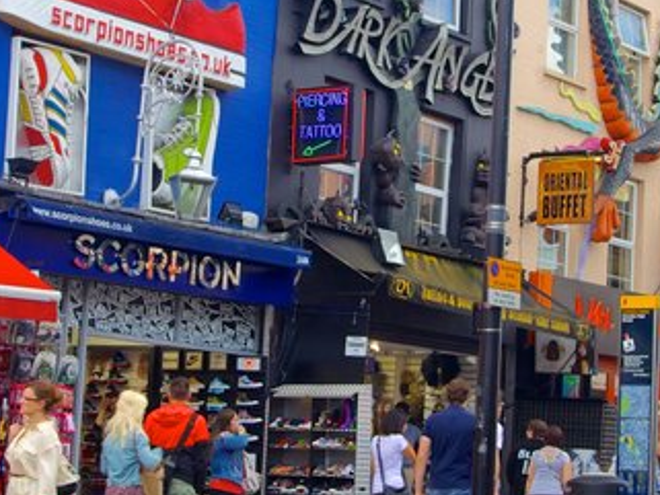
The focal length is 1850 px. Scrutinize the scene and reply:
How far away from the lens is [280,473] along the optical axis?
19553mm

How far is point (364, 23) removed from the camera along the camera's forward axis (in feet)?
71.3

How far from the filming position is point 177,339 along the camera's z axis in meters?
19.4

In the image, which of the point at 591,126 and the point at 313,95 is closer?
the point at 313,95

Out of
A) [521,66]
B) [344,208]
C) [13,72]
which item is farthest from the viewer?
[521,66]

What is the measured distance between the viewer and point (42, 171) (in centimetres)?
1786

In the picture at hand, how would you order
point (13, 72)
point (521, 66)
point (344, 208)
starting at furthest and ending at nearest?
1. point (521, 66)
2. point (344, 208)
3. point (13, 72)

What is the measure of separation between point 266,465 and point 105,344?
7.02 feet

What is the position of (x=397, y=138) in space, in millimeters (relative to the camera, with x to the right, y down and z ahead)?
(811, -1303, 22084)

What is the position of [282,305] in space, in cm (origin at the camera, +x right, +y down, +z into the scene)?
(-52, 63, 2059)

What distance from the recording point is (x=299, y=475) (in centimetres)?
1943

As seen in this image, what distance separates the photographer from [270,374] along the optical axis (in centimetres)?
2047

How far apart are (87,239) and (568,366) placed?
8854 mm

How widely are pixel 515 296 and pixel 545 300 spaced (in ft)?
27.5

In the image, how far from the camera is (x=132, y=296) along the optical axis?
18901 mm

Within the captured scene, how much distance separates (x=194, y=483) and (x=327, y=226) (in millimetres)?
5307

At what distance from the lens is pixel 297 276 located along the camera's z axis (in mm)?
20591

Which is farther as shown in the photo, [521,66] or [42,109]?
[521,66]

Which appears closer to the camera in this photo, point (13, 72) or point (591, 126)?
point (13, 72)

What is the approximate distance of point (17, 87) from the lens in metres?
17.7

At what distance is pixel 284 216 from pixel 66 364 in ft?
11.8

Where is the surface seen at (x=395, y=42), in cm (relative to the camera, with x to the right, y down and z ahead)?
(79, -248, 2221)

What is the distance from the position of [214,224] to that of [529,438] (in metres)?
4.46
